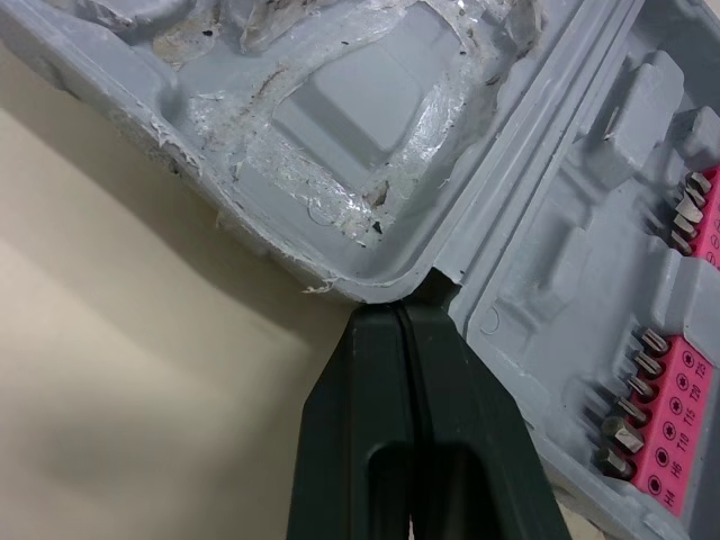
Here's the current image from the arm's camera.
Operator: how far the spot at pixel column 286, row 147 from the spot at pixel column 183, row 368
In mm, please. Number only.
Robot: 52
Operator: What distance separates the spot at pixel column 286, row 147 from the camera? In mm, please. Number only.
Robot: 99
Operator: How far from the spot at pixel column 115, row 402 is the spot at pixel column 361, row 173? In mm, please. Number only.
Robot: 71
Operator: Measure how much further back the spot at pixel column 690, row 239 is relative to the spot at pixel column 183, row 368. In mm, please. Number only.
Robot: 55
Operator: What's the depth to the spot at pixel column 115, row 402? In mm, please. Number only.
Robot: 85
